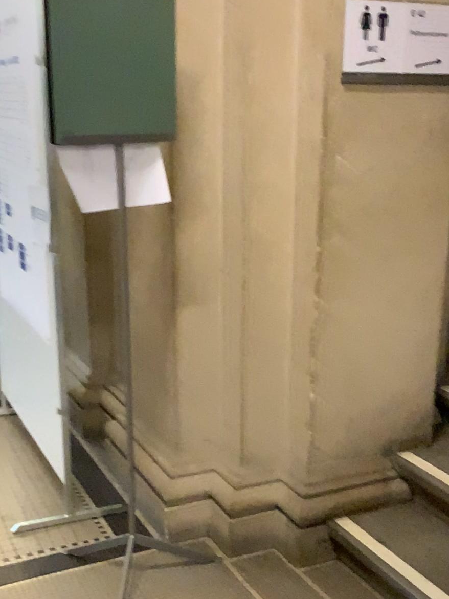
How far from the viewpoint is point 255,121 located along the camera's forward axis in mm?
2674

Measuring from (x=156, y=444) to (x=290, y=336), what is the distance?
639mm

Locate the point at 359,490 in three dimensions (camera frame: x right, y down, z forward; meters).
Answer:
(0.48, 0.67, 2.86)

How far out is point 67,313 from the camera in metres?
2.84

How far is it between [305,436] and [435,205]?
2.98 ft

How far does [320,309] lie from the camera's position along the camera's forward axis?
2710 millimetres

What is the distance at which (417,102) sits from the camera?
2.67 metres

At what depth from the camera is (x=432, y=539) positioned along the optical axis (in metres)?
2.62

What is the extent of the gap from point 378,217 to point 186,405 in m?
0.93

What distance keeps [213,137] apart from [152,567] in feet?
4.75

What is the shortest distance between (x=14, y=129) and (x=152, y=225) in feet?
3.13

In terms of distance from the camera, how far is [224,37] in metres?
2.62

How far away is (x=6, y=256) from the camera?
3654 millimetres

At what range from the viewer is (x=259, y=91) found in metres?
2.65

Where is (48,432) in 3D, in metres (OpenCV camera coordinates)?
(-0.68, 0.51, 3.14)

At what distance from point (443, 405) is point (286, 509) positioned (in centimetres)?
75

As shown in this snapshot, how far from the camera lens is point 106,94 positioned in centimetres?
230

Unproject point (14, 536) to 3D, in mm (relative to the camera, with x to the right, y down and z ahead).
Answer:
(-763, 856, 2923)
